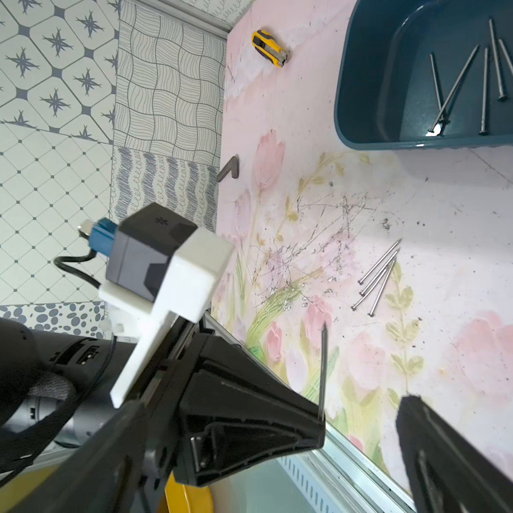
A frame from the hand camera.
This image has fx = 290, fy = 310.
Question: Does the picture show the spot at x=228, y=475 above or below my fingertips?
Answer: below

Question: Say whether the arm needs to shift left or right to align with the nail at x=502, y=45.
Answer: right

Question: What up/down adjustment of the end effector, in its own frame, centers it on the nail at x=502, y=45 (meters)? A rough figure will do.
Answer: 0.12 up

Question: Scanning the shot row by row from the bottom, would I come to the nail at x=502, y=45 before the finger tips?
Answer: no

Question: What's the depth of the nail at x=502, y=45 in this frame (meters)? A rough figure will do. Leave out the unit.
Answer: 0.24

